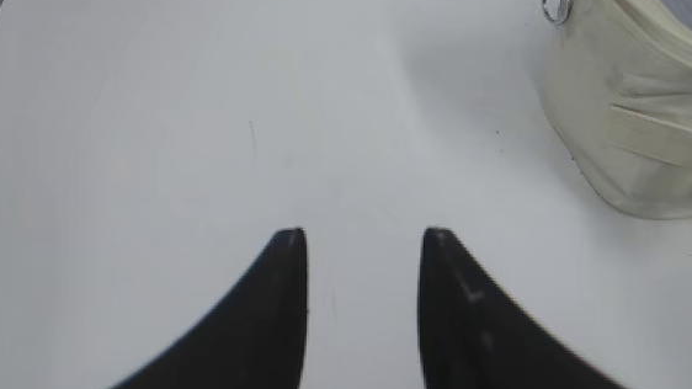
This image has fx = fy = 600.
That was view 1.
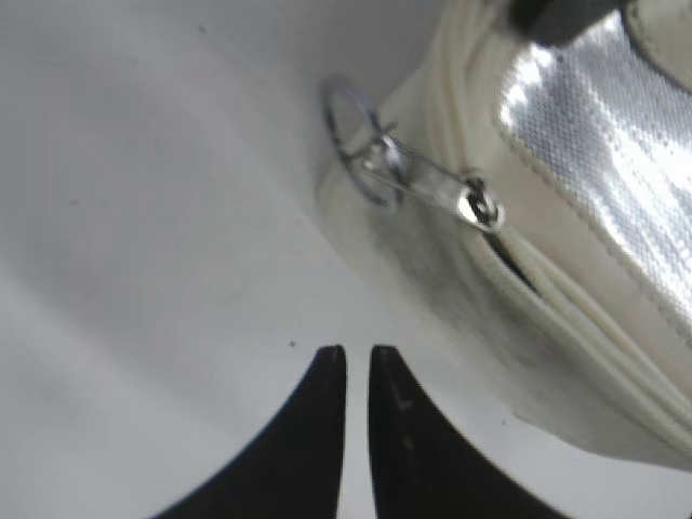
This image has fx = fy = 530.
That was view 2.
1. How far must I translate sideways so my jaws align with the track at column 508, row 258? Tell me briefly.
About 2.9 cm right.
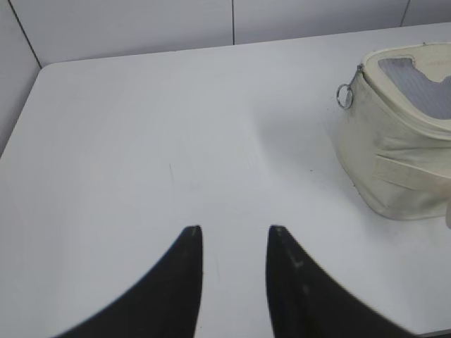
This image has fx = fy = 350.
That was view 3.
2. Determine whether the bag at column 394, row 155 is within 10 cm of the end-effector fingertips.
Nope
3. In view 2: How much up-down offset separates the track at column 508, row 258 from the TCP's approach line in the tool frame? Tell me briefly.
Moving 3.5 cm up aligns it.
